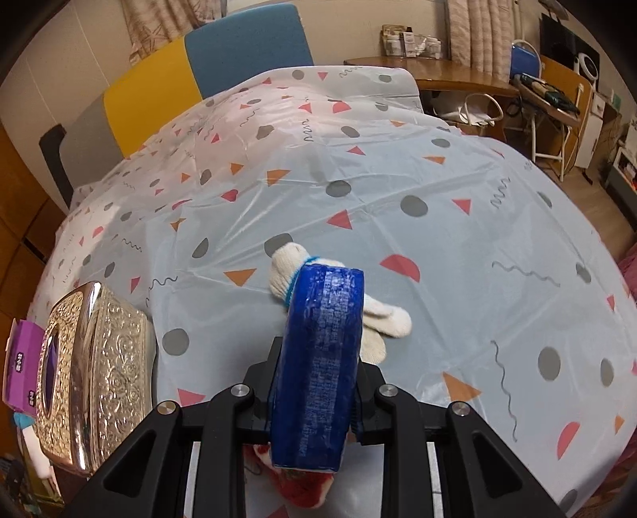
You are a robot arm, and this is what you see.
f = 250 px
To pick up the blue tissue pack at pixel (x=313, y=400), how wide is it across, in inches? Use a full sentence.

To fit around the blue tissue pack at pixel (x=313, y=400), the fingers should spread 1.1 in.

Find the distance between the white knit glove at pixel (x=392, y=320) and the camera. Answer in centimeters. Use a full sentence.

In camera coordinates, the white knit glove at pixel (x=392, y=320) has a depth of 17.4 cm.

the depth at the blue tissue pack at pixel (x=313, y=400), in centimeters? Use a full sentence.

The range from the camera to the blue tissue pack at pixel (x=313, y=400) is 7.4 cm.

